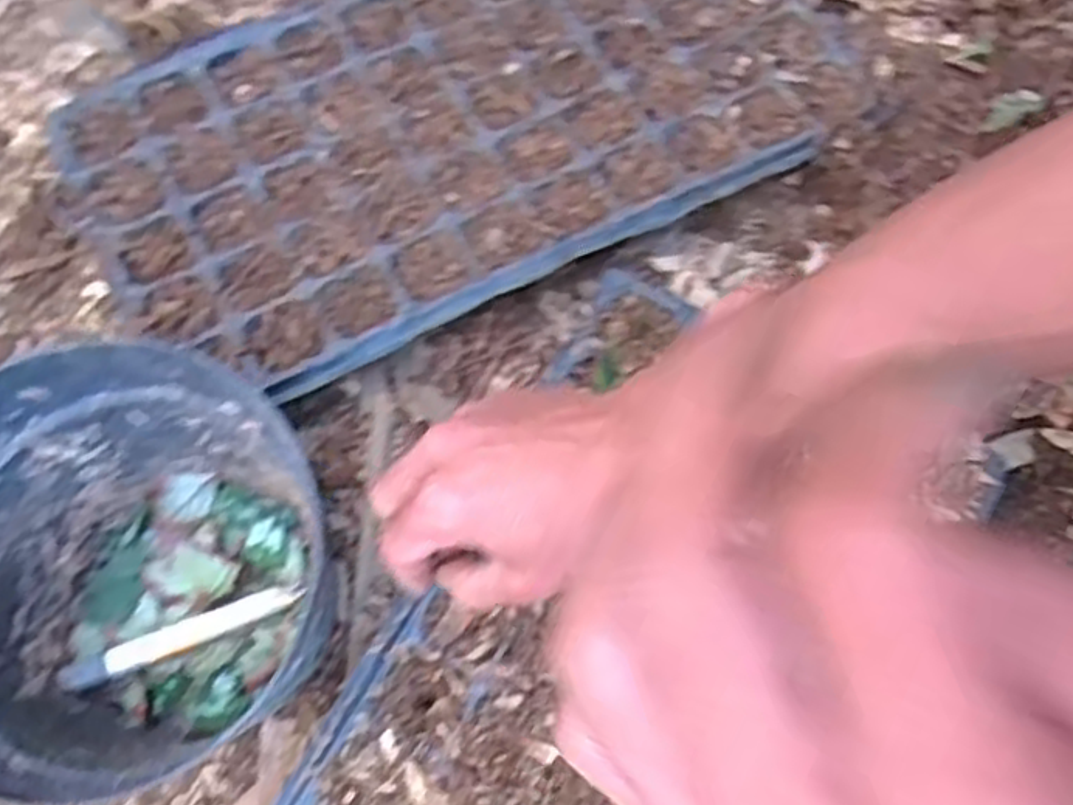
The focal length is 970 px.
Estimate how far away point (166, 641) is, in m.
0.564
